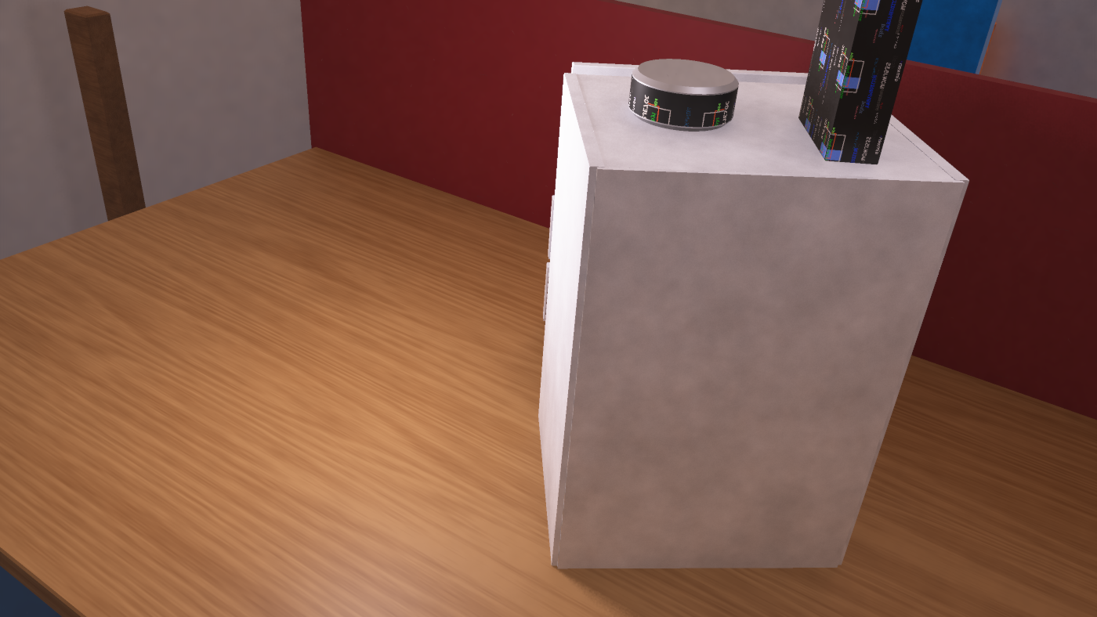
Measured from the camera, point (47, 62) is 2.53 m away.
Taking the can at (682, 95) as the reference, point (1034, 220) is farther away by 0.35 m.
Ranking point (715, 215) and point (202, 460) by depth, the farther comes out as point (202, 460).
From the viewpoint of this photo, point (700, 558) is 0.82 m away.
